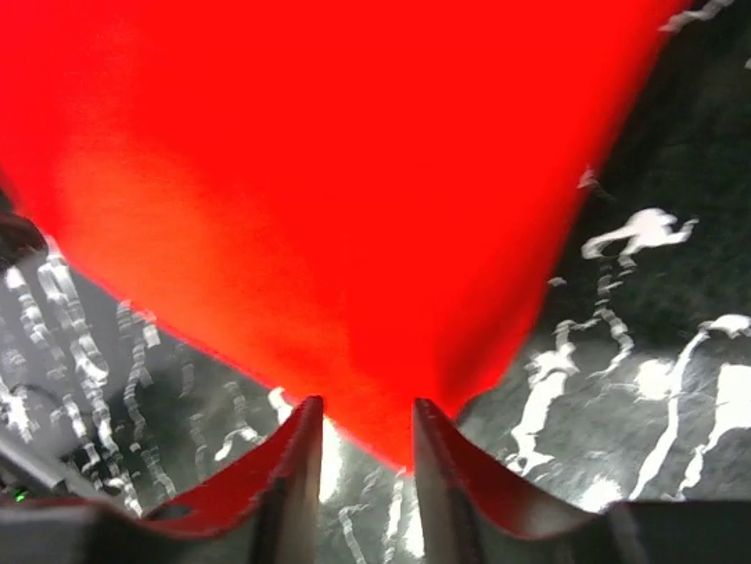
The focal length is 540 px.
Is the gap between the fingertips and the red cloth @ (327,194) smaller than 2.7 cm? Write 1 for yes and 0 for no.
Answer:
0
